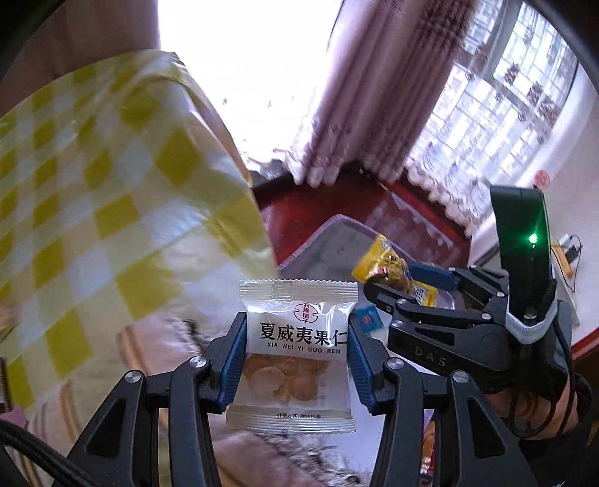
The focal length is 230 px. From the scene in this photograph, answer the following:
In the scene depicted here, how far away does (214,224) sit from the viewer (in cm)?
22.3

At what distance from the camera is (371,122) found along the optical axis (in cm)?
119.1

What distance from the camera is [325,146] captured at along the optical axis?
0.960 meters

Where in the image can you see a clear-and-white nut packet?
(298, 337)

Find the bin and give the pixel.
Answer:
(326, 240)

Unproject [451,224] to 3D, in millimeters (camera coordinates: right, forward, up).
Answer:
(1140, 1405, 236)

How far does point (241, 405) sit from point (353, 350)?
5.8 centimetres

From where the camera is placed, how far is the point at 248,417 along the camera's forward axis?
0.284 feet

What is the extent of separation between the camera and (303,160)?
3.361 ft

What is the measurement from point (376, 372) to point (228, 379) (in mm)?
52

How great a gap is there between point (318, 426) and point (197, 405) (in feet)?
0.192

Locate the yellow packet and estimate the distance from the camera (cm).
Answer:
(382, 262), 16.6 cm

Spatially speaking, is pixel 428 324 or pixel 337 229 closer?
pixel 428 324

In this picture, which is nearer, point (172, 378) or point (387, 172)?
point (172, 378)

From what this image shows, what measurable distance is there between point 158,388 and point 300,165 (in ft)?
3.630

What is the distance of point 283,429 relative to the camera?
0.082 m

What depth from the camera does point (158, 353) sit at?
0.119m

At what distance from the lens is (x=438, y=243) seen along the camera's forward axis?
51.24 inches

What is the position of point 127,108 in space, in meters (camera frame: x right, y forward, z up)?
(-0.218, 0.192, 0.193)

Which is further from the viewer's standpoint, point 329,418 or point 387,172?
point 387,172
